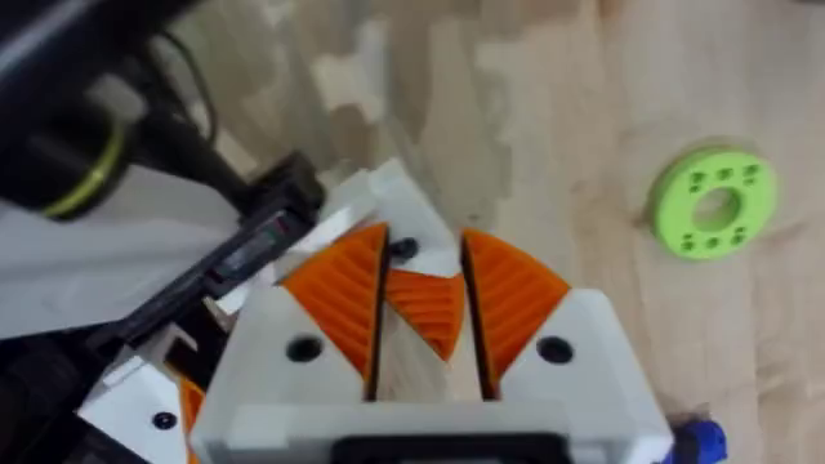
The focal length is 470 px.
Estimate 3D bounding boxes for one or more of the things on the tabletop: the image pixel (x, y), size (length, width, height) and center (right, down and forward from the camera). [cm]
- lime green plastic disc: [748, 183]; [9.1, 8.6, 2.3]; [22.7, -2.4, 36.1] cm

